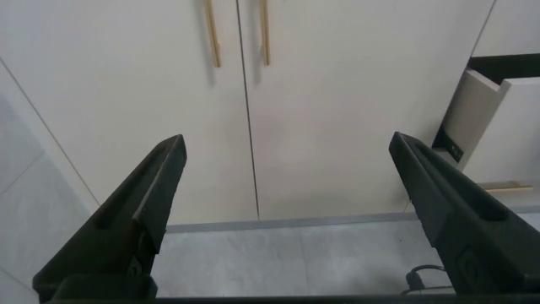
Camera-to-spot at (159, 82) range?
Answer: 17.8 inches.
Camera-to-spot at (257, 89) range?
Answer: 18.5 inches.
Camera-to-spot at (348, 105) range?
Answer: 19.7 inches.
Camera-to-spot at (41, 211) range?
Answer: 20.7 inches.
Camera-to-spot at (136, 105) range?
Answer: 18.8 inches.
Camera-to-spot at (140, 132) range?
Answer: 20.2 inches.
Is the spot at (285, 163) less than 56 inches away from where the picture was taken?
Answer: Yep.
